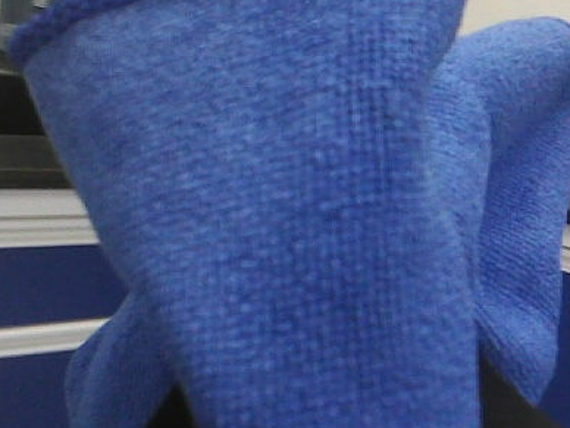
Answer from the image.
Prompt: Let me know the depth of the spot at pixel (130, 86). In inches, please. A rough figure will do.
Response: Approximately 3 in

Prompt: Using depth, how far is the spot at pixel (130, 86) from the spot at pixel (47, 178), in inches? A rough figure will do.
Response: Approximately 32 in

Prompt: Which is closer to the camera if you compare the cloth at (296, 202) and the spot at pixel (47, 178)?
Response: The cloth at (296, 202)

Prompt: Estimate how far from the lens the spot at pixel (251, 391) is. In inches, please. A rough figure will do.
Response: Approximately 3 in

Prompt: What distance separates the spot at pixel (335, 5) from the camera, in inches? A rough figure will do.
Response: Approximately 3 in

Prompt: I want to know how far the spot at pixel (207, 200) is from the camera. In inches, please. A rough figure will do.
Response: Approximately 3 in

